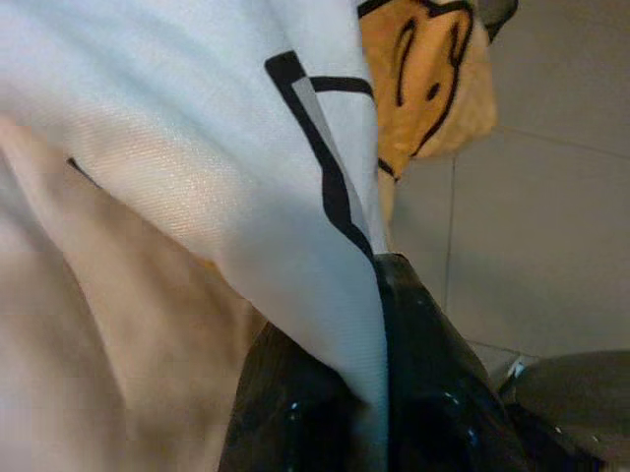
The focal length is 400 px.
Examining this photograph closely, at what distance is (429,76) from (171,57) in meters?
0.220

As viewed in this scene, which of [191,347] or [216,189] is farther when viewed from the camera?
[191,347]

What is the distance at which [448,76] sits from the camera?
0.269m

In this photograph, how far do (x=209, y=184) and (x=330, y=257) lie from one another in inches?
0.86

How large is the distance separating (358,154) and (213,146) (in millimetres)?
58

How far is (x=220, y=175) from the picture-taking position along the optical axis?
0.204 ft

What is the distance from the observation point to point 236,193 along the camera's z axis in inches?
2.44

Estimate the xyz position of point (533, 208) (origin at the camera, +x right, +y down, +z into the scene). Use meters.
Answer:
(0.455, -0.060, 0.851)

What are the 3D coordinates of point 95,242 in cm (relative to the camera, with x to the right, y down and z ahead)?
(-5.6, 0.1, 9.9)

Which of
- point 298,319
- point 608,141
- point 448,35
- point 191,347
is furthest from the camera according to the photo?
point 608,141

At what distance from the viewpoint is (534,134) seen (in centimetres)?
91.8

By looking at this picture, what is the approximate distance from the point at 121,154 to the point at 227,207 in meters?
0.019

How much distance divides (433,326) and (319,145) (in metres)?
0.040

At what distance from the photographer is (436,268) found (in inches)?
30.00

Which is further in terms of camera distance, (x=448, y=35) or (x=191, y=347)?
(x=448, y=35)

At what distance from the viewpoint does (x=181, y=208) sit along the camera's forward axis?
62 mm

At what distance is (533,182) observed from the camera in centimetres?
87.3

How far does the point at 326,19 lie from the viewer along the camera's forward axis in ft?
0.401

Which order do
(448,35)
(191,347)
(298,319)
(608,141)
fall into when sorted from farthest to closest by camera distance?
(608,141), (448,35), (191,347), (298,319)

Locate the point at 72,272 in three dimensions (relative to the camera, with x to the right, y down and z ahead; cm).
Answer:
(-6.0, 0.9, 9.7)

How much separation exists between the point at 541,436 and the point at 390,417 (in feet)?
1.174

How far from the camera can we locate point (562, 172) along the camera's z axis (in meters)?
0.889

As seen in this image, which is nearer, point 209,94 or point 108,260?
point 209,94
